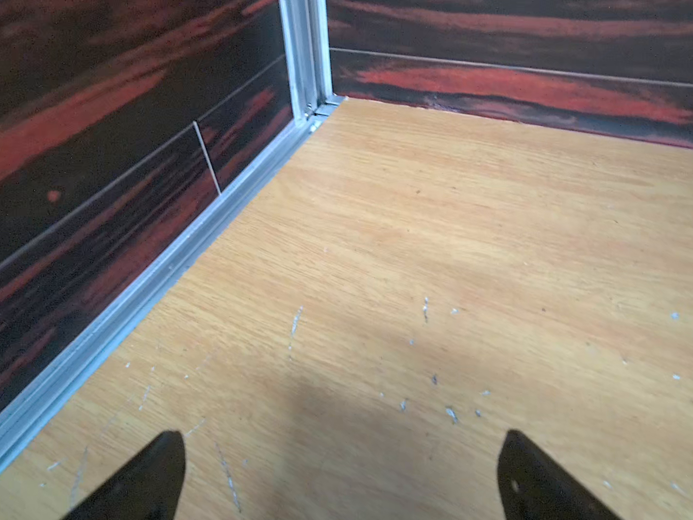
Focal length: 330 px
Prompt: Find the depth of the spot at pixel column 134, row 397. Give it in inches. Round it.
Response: The distance between the lens and the spot at pixel column 134, row 397 is 7 in.

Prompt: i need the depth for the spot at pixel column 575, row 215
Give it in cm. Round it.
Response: The distance from the camera to the spot at pixel column 575, row 215 is 27 cm.

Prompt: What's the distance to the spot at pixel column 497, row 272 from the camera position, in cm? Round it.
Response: The distance from the camera to the spot at pixel column 497, row 272 is 24 cm.

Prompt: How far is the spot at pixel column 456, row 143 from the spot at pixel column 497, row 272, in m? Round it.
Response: A straight line from the spot at pixel column 456, row 143 to the spot at pixel column 497, row 272 would be 0.16 m long.

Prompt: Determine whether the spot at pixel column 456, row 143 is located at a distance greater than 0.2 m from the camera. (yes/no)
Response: Yes.

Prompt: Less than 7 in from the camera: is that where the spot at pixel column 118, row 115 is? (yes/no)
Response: No.

